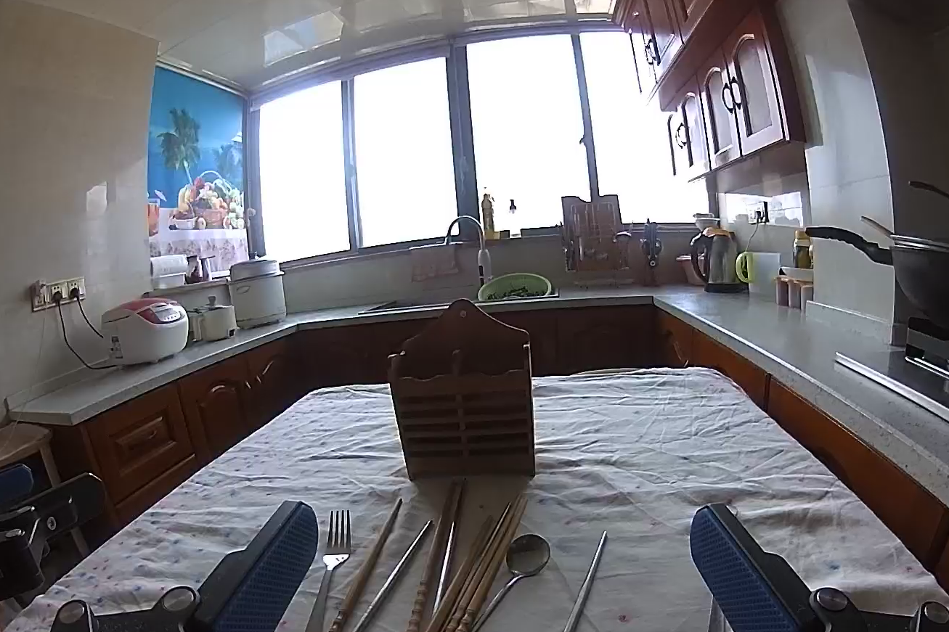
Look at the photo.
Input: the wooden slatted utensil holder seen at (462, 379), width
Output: 0.142 metres
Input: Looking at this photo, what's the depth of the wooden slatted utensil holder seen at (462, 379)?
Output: 0.440 metres
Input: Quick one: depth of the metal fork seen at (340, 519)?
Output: 0.394 metres
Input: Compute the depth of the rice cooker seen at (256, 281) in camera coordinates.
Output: 1.705 metres
